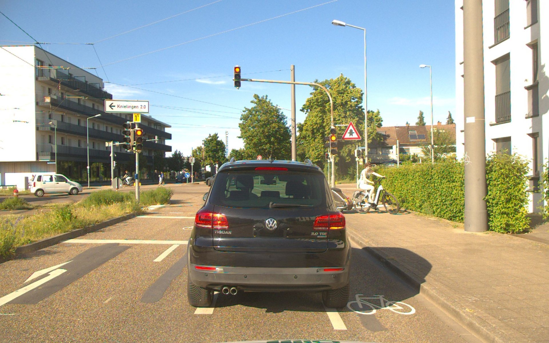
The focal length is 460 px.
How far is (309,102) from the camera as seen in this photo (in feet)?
170

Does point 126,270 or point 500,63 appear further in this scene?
point 500,63

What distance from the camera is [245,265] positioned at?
4552 mm

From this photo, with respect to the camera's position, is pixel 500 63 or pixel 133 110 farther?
pixel 133 110

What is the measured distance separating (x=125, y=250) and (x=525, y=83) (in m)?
13.7

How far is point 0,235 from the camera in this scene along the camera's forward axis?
26.8 feet

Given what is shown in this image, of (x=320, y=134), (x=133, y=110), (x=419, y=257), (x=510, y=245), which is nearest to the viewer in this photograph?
(x=419, y=257)

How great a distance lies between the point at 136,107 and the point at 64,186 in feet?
63.0

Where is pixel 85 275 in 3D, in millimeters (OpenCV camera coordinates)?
(-2874, 1515, 6863)

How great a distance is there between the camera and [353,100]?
50.3 meters

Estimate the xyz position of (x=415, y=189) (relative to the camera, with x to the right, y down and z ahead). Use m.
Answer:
(4.73, 0.67, 15.96)

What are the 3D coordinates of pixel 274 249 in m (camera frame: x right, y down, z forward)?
(-0.04, 0.77, 4.62)

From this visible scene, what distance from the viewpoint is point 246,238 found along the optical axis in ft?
15.3

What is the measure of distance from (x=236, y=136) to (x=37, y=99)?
2705 centimetres

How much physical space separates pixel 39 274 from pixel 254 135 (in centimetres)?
6128

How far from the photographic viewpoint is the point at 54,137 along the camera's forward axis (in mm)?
59867

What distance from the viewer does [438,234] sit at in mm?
10457

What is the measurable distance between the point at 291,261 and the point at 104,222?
9470mm

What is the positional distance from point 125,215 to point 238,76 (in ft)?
24.9

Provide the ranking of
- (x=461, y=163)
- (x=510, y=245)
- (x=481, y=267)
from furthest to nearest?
(x=461, y=163)
(x=510, y=245)
(x=481, y=267)

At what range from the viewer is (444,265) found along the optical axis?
281 inches

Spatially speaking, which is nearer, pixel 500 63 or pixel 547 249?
pixel 547 249

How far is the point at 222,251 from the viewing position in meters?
4.77
